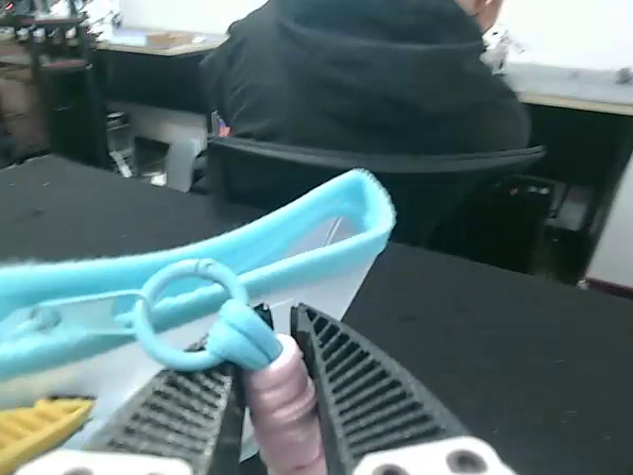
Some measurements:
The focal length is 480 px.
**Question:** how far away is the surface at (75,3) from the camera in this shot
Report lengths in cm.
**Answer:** 254.5cm

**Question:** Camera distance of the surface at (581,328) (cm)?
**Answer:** 37.8cm

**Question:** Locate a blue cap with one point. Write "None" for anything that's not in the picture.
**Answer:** None

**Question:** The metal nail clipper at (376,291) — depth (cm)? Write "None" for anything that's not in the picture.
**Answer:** None

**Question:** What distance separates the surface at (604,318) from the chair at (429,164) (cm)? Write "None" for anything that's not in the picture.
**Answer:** 25.5cm

